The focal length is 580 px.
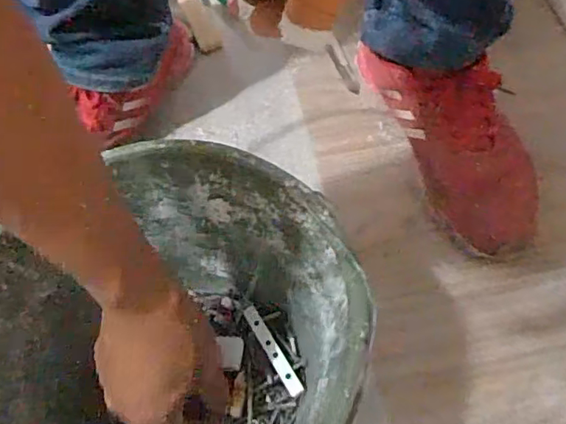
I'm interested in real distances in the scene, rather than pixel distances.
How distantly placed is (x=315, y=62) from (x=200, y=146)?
284mm

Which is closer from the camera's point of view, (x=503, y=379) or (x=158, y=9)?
(x=503, y=379)

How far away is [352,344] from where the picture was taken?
0.314 m

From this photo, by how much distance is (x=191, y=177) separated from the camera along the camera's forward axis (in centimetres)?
39.4

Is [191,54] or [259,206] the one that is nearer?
[259,206]

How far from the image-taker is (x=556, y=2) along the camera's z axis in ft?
1.994

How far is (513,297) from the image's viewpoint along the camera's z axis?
47.5 cm

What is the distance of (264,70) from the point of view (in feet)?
2.060

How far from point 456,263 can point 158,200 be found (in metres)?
0.254

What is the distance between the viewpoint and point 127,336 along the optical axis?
14.24 inches

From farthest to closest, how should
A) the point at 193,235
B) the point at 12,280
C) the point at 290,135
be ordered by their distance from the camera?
the point at 290,135, the point at 193,235, the point at 12,280

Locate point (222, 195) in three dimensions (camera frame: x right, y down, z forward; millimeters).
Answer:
(-42, -12, 401)

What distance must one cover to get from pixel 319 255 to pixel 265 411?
14.3 cm

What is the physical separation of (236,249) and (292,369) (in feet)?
0.321

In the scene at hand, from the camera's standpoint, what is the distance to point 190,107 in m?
0.613

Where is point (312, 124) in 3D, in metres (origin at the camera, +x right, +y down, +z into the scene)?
(0.030, -0.088, 0.585)

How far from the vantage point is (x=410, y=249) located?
511 mm

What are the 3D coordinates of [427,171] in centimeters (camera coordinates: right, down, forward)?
(12.6, -3.5, 50.3)

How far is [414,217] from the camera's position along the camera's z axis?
52.2 centimetres

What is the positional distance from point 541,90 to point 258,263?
36.1 cm

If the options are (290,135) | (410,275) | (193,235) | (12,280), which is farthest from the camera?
(290,135)

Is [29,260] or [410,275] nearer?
[29,260]

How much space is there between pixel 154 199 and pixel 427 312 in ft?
0.792
